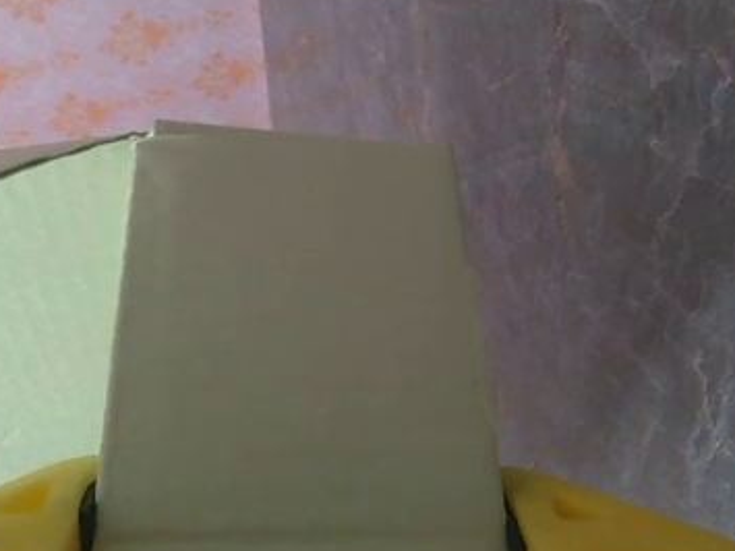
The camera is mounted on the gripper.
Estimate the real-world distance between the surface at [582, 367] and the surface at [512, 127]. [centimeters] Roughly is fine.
9 centimeters
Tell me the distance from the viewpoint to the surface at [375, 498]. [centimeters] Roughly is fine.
8 centimeters
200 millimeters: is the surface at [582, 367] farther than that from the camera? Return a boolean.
True
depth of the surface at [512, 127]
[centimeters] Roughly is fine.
28 centimeters
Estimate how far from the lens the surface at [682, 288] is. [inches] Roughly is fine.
9 inches
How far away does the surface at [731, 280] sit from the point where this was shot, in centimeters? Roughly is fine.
20 centimeters
